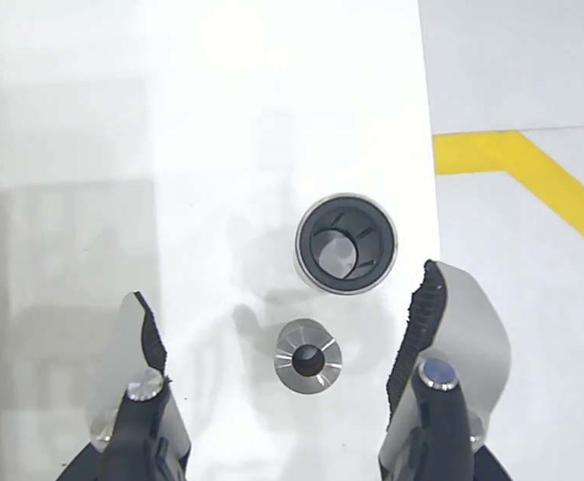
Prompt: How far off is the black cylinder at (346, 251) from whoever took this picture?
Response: It's 9.8 in away.

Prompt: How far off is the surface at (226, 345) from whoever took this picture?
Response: It's 9.6 in away.

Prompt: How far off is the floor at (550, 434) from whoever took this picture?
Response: It's 29.5 in away.

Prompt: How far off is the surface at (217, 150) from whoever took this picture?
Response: It's 10.2 in away.

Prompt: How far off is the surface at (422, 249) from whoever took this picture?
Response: It's 9.8 in away.

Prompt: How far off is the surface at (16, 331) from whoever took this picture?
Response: It's 9.7 in away.

